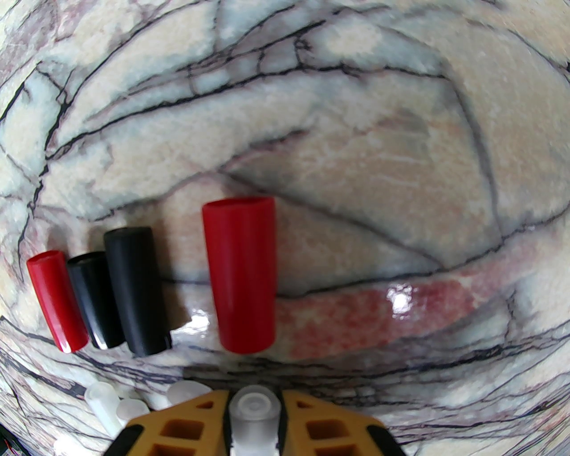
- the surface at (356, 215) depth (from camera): 7.3 centimetres
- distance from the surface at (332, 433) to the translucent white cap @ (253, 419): 2.5 centimetres
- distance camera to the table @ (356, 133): 6.8 centimetres
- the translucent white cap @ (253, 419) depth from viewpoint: 7.8 centimetres
